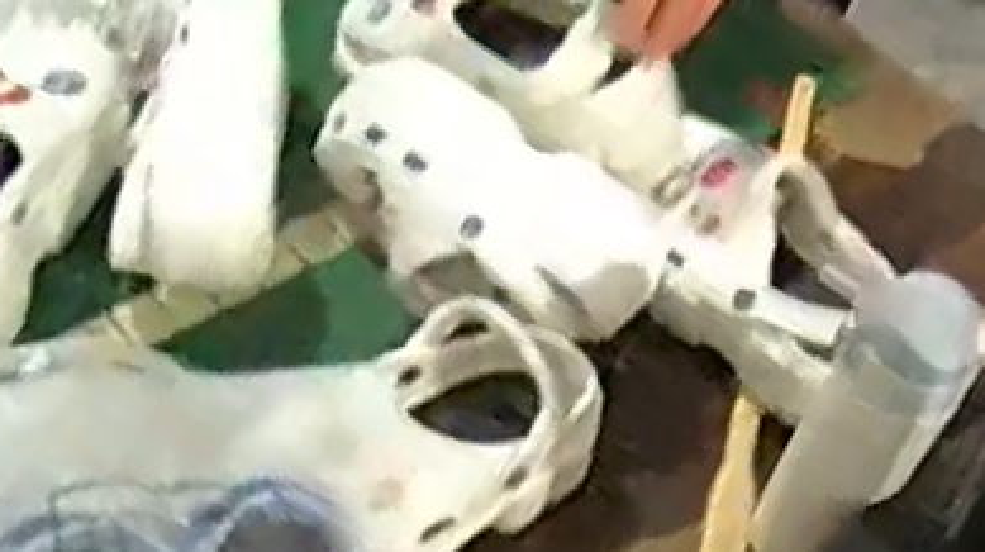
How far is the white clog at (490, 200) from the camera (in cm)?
92.8
